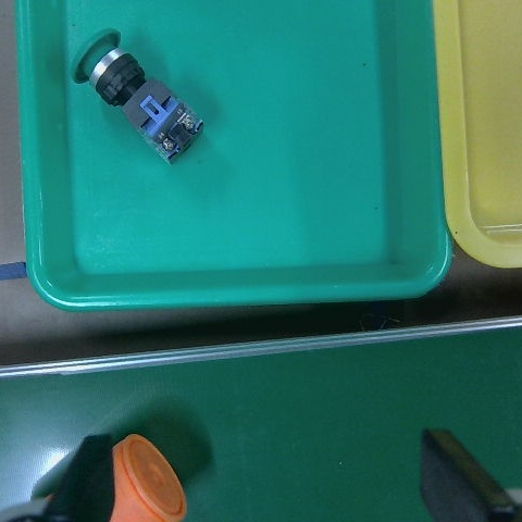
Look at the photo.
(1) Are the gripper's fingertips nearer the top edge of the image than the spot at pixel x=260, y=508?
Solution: Yes.
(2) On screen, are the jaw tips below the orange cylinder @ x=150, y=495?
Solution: No.
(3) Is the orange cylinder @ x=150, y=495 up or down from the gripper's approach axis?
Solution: Down.
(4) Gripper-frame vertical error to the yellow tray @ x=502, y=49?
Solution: Up: 17.2 cm.
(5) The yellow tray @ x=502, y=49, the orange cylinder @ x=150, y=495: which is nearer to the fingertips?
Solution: The orange cylinder.
